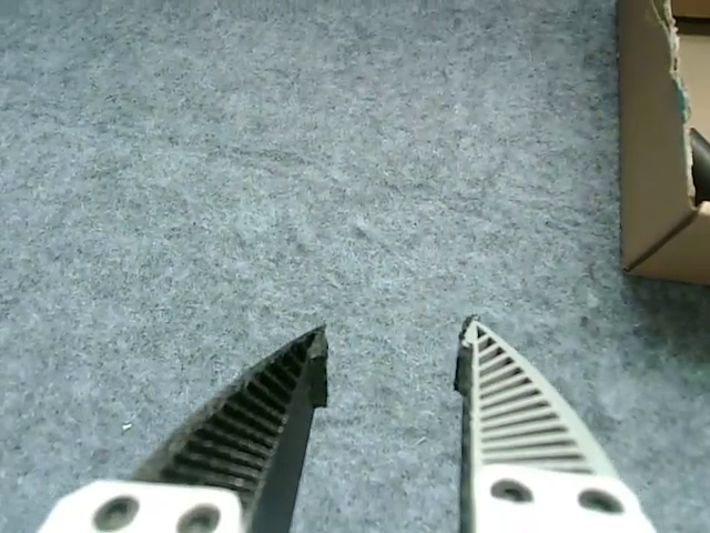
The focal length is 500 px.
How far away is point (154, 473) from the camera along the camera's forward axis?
0.081 meters

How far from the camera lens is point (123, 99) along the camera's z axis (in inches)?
9.73

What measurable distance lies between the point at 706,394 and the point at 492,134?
127 millimetres

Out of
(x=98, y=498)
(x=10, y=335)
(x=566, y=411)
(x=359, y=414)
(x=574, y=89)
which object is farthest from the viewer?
(x=574, y=89)

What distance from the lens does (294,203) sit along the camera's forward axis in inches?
8.46

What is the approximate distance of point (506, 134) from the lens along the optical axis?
8.63 inches

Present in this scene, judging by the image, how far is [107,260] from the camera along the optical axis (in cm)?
21.2

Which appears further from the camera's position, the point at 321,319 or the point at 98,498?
the point at 321,319

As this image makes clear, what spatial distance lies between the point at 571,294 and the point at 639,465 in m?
0.061

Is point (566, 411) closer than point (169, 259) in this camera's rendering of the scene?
Yes

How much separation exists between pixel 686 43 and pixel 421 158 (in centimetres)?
13.5

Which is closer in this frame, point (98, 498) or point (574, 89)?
point (98, 498)

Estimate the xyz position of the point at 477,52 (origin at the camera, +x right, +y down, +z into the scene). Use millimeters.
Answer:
(59, -101, 239)

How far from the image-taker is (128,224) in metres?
0.218

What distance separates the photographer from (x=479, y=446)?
0.087 metres

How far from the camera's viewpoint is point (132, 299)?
204 mm

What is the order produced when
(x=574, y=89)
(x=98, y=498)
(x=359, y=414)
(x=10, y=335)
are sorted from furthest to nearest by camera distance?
(x=574, y=89) > (x=10, y=335) > (x=359, y=414) > (x=98, y=498)

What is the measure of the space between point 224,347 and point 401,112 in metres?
0.129

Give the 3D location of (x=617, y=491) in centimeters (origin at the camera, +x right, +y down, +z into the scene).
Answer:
(3.9, 3.4, 7.5)

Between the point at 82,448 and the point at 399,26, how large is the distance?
23.1cm

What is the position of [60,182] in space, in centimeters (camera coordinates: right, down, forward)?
(-13.5, -3.8, 23.0)

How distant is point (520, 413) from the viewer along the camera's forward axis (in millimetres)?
95

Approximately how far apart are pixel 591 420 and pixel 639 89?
0.128 meters
